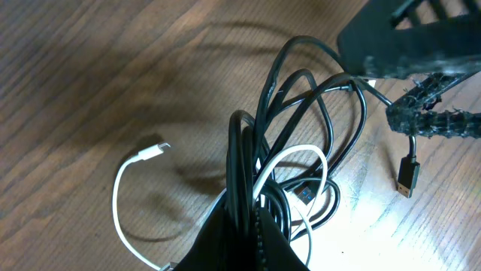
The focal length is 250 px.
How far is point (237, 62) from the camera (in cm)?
21.6
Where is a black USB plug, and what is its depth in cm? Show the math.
Location: (409, 165)
Edges: (404, 196), (411, 157)
Size in the image = √((411 - 404)² + (196 - 157)²) = 40 px
Real size ≈ 3.9 cm
Depth = focal length × real size / size in the image = 250 × 3.9 / 40 = 24.4 cm
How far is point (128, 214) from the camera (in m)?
0.20
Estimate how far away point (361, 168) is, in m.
0.23
